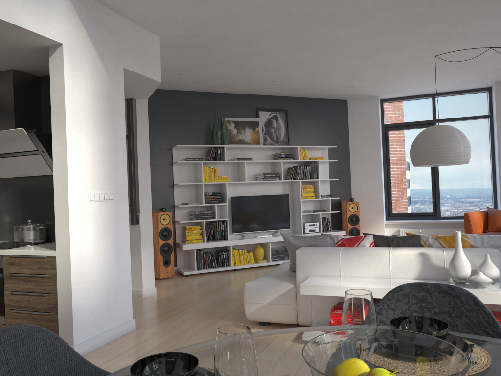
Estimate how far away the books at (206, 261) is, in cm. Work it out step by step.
Edge pixels: (204, 252), (207, 268)
Real span ≈ 26.0 cm
Span in pixels = √((207 − 204)² + (268 − 252)²) = 16 px
Focal length ≈ 430 px
Distance from the camera = focal length × real span ÷ span in pixels = 430 × 26.0 ÷ 16 = 698.8 cm
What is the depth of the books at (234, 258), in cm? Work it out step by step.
Edge pixels: (233, 248), (234, 266)
Real span ≈ 29.4 cm
Span in pixels = √((234 − 233)² + (266 − 248)²) = 18 px
Distance from the camera = focal length × real span ÷ span in pixels = 430 × 29.4 ÷ 18 = 702.3 cm
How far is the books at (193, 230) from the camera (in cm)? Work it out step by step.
Edge pixels: (185, 230), (201, 229)
Real span ≈ 26.8 cm
Span in pixels = √((201 − 185)² + (230 − 229)²) = 16 px
Distance from the camera = focal length × real span ÷ span in pixels = 430 × 26.8 ÷ 16 = 720.2 cm
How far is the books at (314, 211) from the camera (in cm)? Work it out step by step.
Edge pixels: (303, 211), (325, 210)
Real span ≈ 41.2 cm
Span in pixels = √((325 − 303)² + (211 − 210)²) = 22 px
Distance from the camera = focal length × real span ÷ span in pixels = 430 × 41.2 ÷ 22 = 805.3 cm
